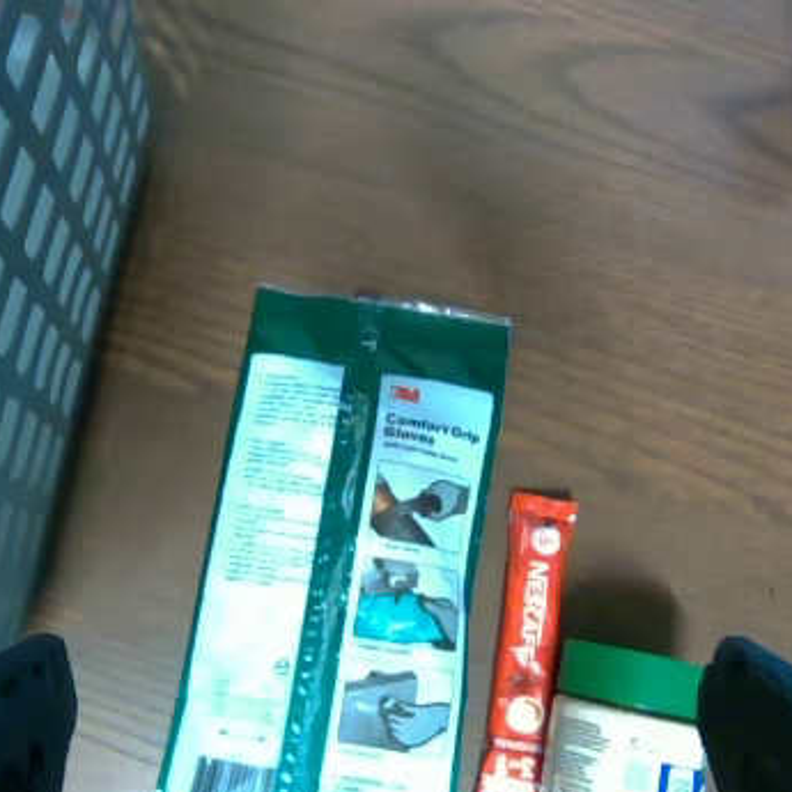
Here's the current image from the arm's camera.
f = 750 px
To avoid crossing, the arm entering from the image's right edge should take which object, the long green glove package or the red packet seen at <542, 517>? the red packet
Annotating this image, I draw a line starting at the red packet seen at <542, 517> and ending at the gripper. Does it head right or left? left
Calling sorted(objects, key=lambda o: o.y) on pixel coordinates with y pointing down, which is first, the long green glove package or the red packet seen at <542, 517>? the red packet
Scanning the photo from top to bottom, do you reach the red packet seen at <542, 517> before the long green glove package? yes
